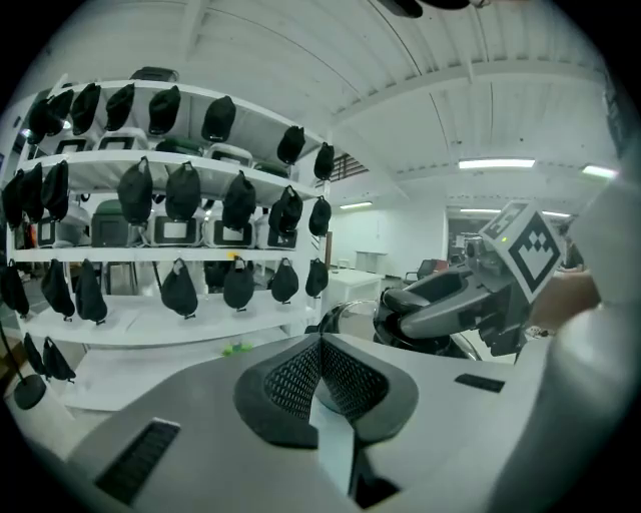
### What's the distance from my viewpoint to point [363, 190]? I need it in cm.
About 424.7 cm

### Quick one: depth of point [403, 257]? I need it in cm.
About 387.9 cm

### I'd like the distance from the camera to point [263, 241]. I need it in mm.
About 985 mm

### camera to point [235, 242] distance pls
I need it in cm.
About 84.7 cm

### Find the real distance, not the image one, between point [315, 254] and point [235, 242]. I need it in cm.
About 51.6 cm

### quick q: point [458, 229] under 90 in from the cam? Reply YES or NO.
NO

